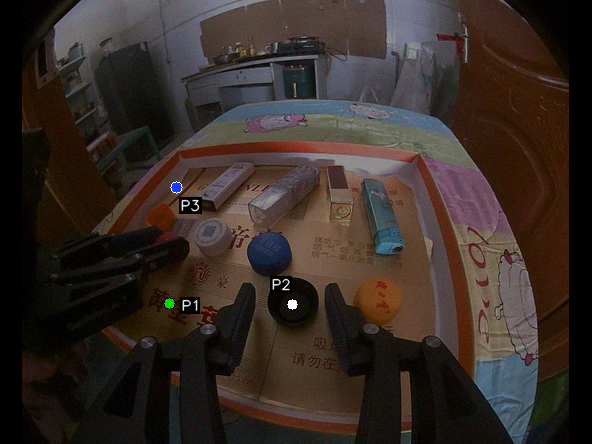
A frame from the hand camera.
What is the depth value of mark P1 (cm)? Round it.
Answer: 13 centimeters
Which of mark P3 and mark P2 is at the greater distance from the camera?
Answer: mark P3
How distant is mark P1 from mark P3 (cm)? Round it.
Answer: 16 centimeters
